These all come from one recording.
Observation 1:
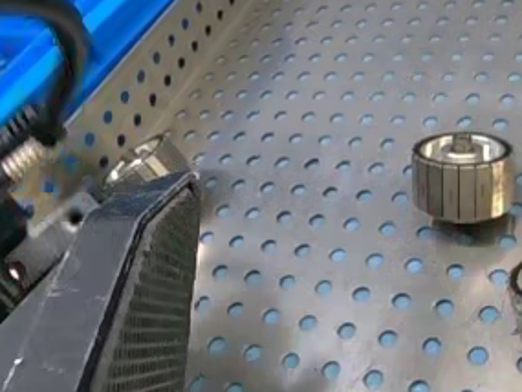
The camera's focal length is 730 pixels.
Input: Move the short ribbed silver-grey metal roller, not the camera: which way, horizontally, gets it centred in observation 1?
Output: left
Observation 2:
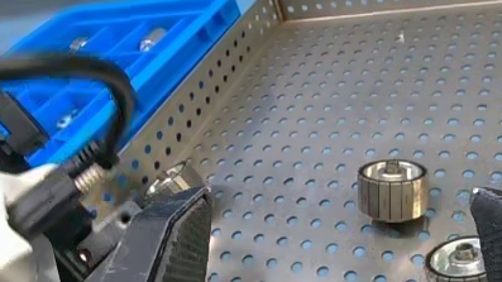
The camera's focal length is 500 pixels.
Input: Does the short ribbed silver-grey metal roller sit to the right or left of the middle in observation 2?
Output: right
